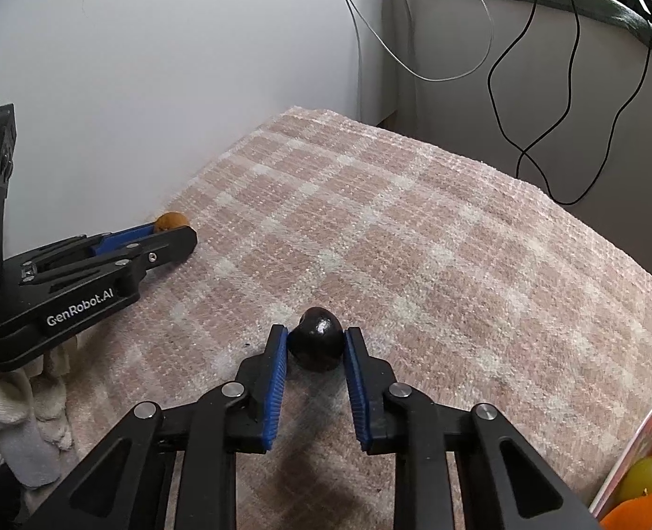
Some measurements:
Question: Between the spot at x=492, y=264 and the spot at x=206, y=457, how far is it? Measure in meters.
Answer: 0.154

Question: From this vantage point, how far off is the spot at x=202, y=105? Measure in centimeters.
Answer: 21.8

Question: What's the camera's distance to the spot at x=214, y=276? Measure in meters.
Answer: 0.162

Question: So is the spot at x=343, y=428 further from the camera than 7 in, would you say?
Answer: Nope

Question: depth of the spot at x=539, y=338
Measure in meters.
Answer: 0.112

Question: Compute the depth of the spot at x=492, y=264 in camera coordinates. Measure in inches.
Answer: 5.5

